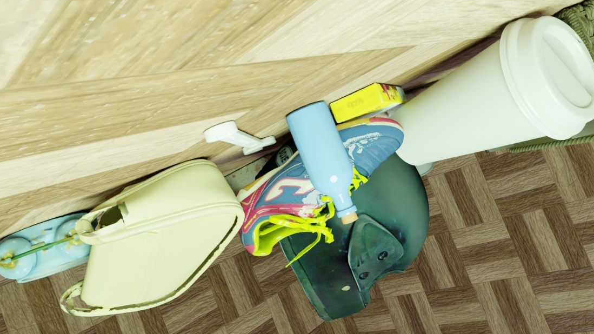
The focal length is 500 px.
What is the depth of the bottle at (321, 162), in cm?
53.2
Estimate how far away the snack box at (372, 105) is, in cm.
62.9
